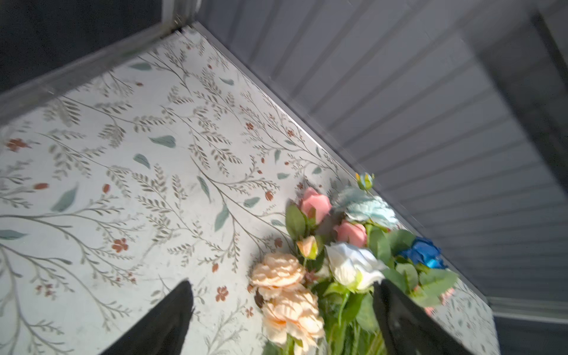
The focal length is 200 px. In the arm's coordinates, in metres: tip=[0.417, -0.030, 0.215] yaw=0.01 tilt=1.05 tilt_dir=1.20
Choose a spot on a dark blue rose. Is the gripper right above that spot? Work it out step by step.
Dark blue rose: pixel (423, 253)
Where the gripper would land: (197, 286)
Gap right in the image ≈ 0.288 m
Gap up in the image ≈ 0.040 m
Image right, in the arm's axes = (cos(yaw), sin(yaw)) = (cos(0.01), sin(0.01)) = (1.000, 0.010)
Image up, in the arm's axes = (-sin(yaw), cos(yaw)) = (-0.010, 1.000)
Move = gap right × image right + gap up × image up = 0.288 × (1.000, 0.010) + 0.040 × (-0.010, 1.000) = (0.288, 0.043) m
New position = tip + move = (0.417, -0.030) + (0.288, 0.043) = (0.705, 0.013) m
Length of the move = √(0.288² + 0.043²) = 0.291 m
Lined up (within 0.02 m)? 0.291 ≥ 0.02, so no
